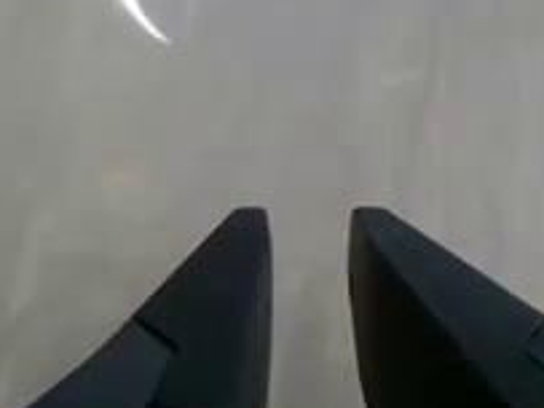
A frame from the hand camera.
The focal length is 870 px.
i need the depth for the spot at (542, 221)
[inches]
5.4 in
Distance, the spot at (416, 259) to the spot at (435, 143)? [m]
0.050 m
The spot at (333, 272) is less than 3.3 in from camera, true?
no
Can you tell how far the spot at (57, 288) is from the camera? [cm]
11.8 cm
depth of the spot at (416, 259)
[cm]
9.2 cm
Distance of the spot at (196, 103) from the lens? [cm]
13.3 cm
